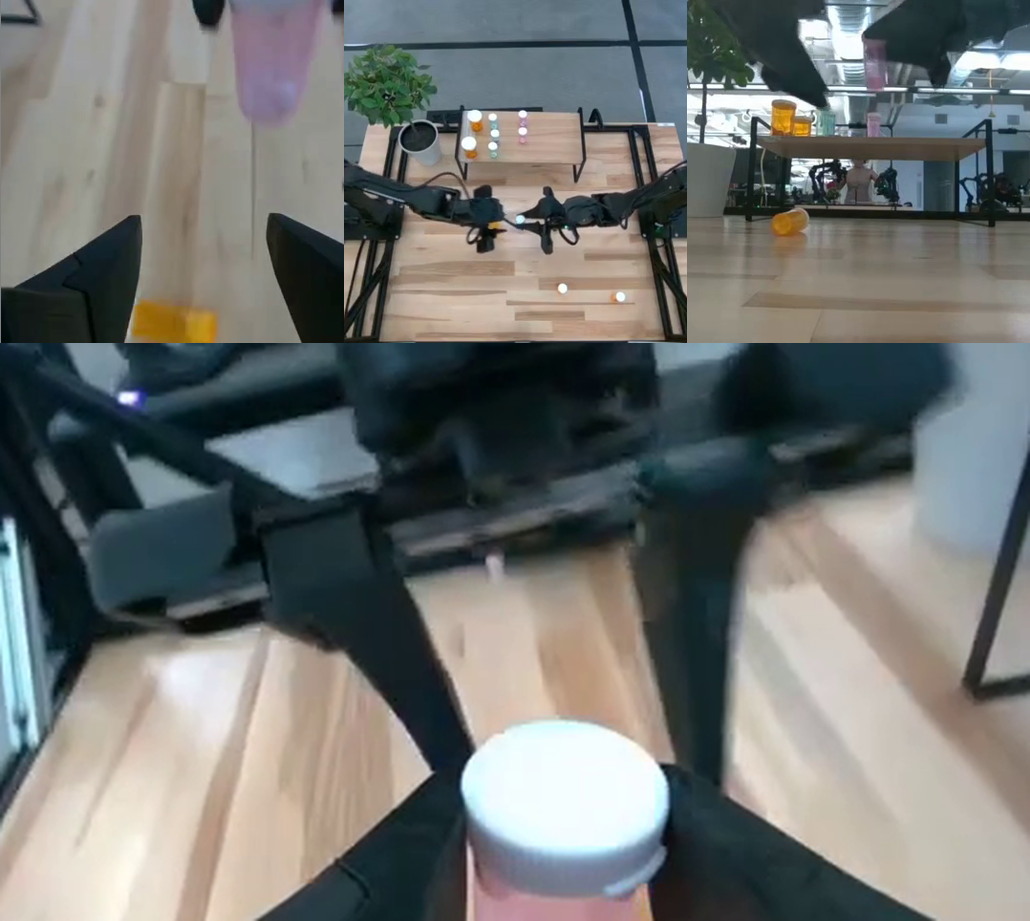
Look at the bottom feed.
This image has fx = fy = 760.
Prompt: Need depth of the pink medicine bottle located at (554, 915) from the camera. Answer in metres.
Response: 0.093 metres

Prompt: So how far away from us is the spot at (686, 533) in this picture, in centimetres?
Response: 16.5 centimetres

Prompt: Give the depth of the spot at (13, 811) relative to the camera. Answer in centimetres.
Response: 41.8 centimetres

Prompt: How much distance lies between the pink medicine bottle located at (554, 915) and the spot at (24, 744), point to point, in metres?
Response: 0.490 metres

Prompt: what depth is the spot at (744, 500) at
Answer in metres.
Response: 0.164 metres

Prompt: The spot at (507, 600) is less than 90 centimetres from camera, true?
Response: yes

